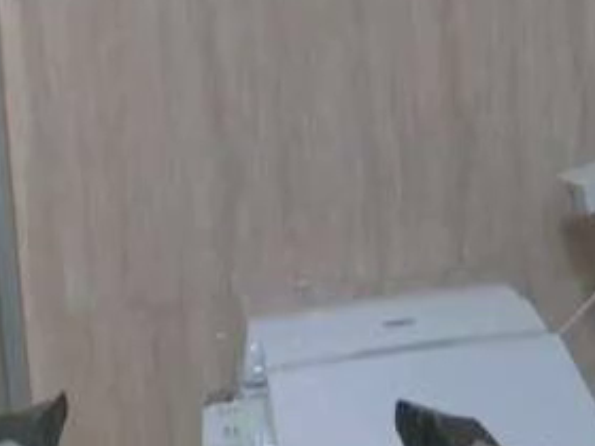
Operator: 200 cm: is point (96, 228) farther than that from the camera?
Robot: No
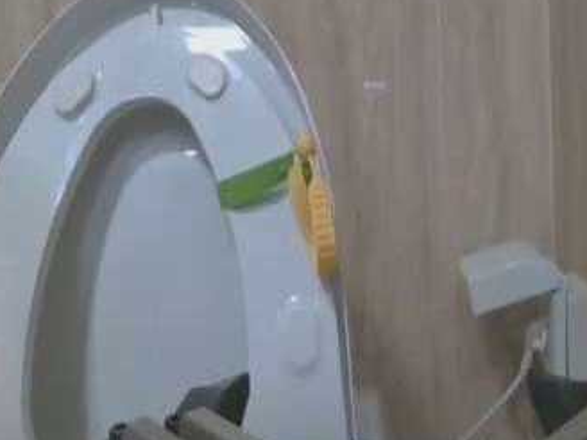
Operator: 180 cm: is point (380, 235) farther than that from the camera?
Robot: No
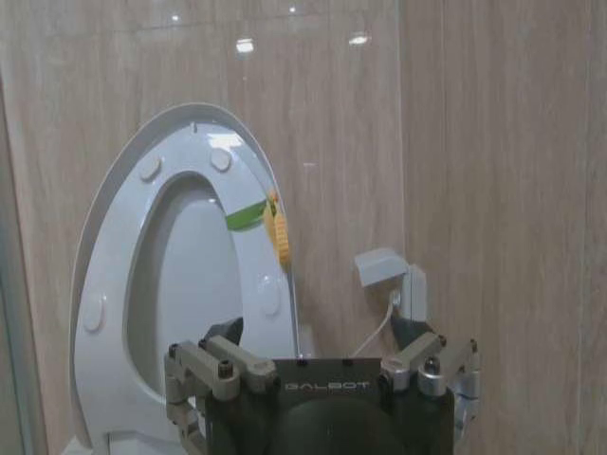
Operator: 66 cm: is point (552, 426) farther than that from the camera?
Robot: No
